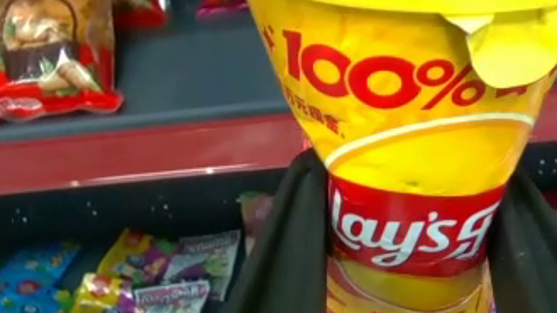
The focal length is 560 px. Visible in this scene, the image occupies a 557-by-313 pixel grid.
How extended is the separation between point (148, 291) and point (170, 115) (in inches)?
17.96

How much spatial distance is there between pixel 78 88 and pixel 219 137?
124mm

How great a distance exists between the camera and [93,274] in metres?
0.861

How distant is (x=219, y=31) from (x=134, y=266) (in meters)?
0.475

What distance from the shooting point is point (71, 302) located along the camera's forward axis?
874mm

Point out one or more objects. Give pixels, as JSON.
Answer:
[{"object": "yellow can", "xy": [413, 80]}]

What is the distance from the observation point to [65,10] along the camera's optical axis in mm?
480

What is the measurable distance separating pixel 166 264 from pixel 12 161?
436 mm

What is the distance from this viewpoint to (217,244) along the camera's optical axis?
2.892 ft

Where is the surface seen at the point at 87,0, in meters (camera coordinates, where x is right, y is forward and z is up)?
(-0.155, 0.494, 0.128)

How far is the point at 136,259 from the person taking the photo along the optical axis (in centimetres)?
89.2

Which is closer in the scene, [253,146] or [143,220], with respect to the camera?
[253,146]

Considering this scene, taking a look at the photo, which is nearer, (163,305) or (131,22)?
(131,22)

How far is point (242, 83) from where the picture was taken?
0.453 m

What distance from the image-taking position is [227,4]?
56.7cm

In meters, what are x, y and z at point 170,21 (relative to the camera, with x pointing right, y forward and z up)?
(-0.104, 0.583, 0.135)

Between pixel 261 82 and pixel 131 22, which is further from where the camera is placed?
pixel 131 22

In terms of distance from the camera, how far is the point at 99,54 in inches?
19.00
